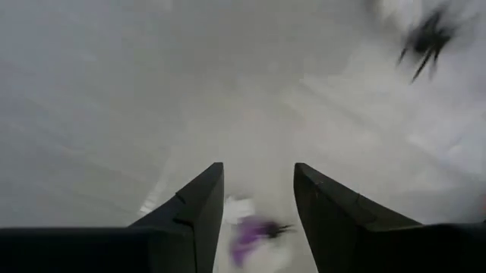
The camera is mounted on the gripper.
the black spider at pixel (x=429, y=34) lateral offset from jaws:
7.8 centimeters to the right.
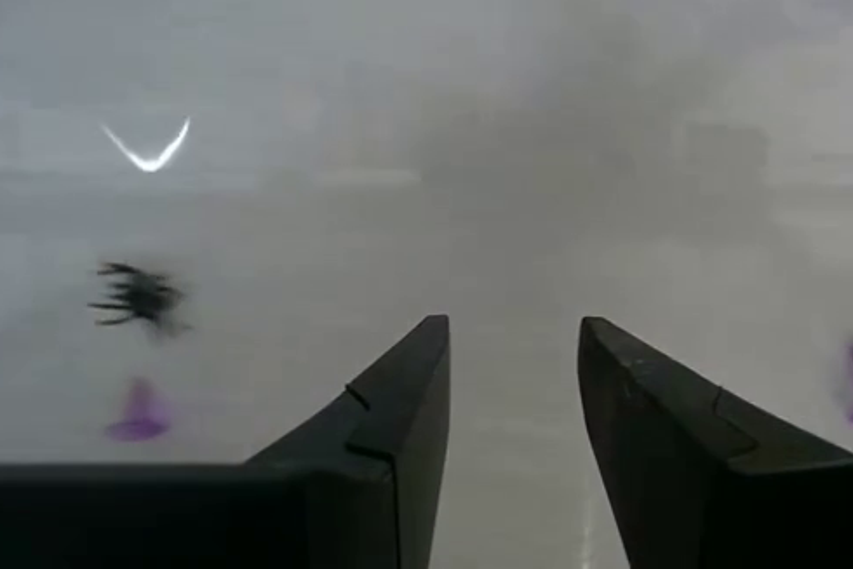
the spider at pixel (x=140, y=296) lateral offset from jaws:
13.2 centimeters to the left.
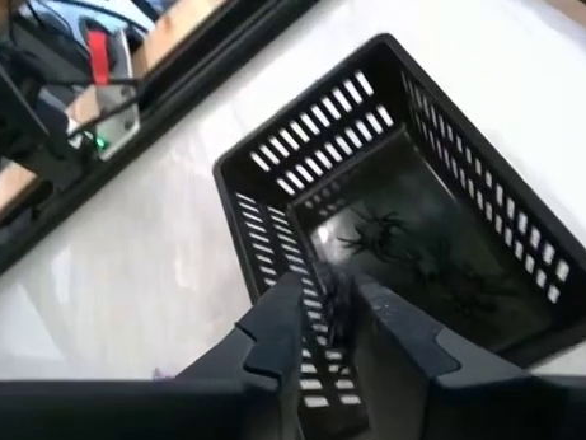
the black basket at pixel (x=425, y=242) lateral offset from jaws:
5.2 centimeters to the right.
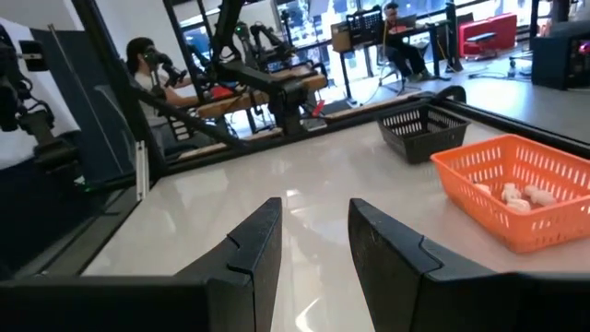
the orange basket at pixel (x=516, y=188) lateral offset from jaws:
26.8 centimeters to the right.
